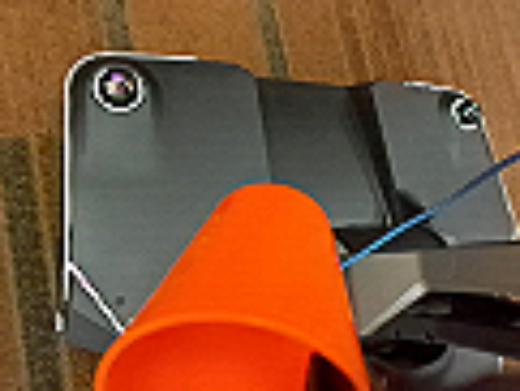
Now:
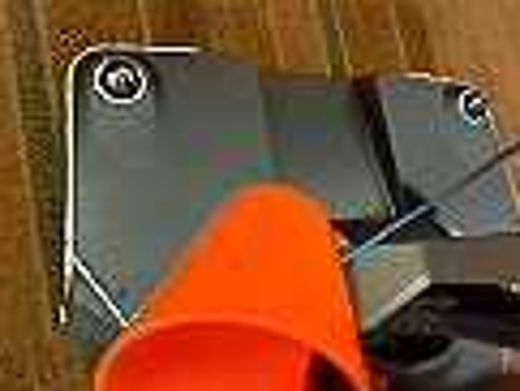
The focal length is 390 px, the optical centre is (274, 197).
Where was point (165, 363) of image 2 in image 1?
on the gripper
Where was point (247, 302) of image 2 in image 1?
on the gripper
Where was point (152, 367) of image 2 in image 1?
on the gripper
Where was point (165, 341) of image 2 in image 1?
on the gripper
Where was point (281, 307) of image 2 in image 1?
on the gripper
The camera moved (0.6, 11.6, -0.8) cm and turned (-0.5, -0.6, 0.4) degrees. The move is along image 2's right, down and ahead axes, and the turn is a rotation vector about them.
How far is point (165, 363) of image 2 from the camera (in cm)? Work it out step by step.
In image 1: it moves with the camera, so can't triangulate
Estimated depth ≈ 11.9 cm
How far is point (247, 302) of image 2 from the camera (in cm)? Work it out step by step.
In image 1: it moves with the camera, so can't triangulate
Estimated depth ≈ 8.9 cm
